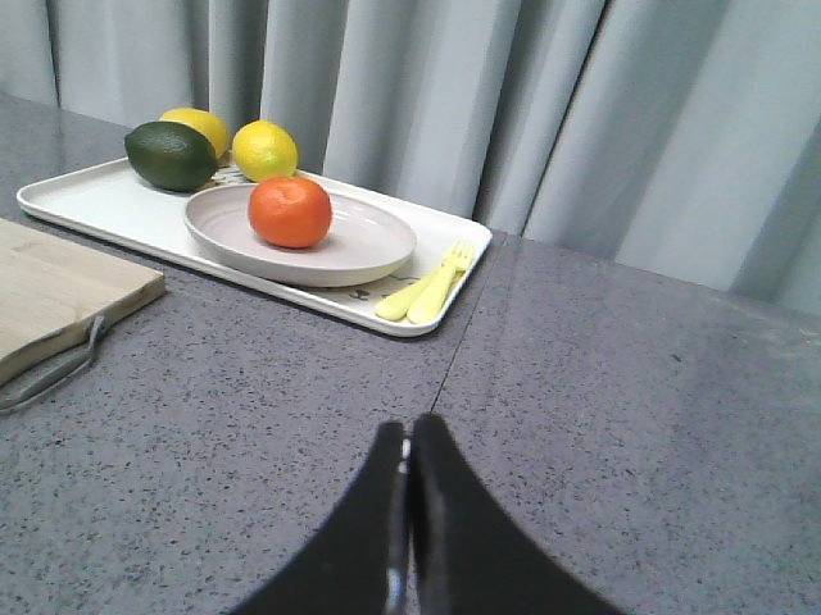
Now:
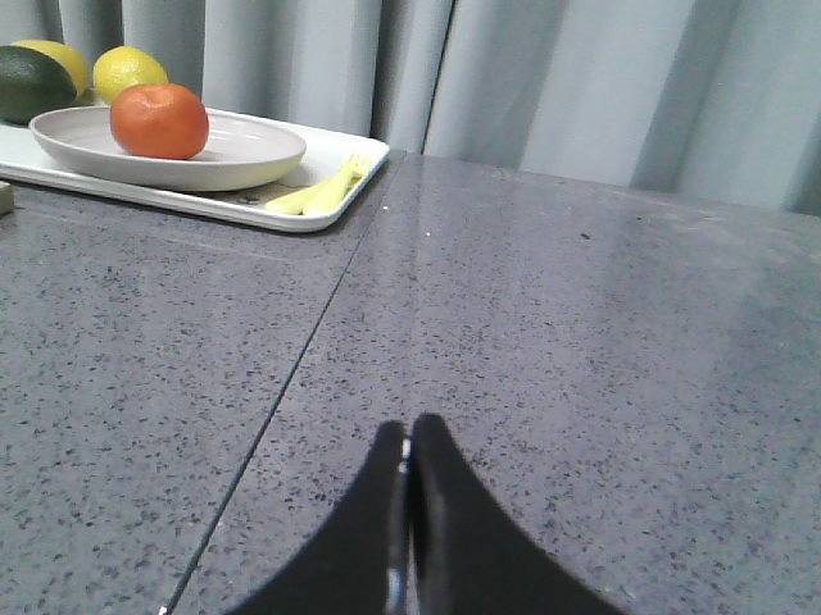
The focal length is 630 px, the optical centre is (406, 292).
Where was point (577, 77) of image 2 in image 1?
[688, 180]
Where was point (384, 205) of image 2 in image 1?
[481, 304]
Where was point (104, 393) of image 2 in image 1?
[236, 516]
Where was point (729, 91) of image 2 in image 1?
out of view
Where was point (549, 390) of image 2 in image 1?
[622, 555]
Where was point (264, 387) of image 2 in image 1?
hidden
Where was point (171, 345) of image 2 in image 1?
[289, 465]
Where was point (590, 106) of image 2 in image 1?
[698, 209]
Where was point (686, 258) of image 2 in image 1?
[779, 394]
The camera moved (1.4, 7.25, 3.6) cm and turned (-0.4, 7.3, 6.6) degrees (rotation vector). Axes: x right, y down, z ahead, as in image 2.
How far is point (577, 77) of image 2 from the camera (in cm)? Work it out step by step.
In image 1: (688, 180)
Lens distortion: small
Without the rotation = (688, 180) rotated by (0.4, -7.3, -6.6) degrees = (583, 155)
Disparity in y = 155 - 77 = 78 px
Pixels from centre = 155 - 292 = -137 px
Depth = (focal length × move down - pixels from centre × move ahead) / disparity = (630 × 7.25 - (-137) × 3.6) / 78 = (4567.5 - (-493.2)) / 78 = 5060.7 / 78 = 64.9 cm
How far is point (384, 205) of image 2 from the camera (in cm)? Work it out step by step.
In image 1: (481, 304)
Lens distortion: small
Without the rotation = (481, 304) rotated by (0.4, -7.3, -6.6) degrees = (401, 296)
Disparity in y = 296 - 205 = 91 px
Pixels from centre = 296 - 292 = 4 px
Depth = (focal length × move down - pixels from centre × move ahead) / disparity = (630 × 7.25 - 4 × 3.6) / 91 = (4567.5 - 14.4) / 91 = 4553.1 / 91 = 50.0 cm
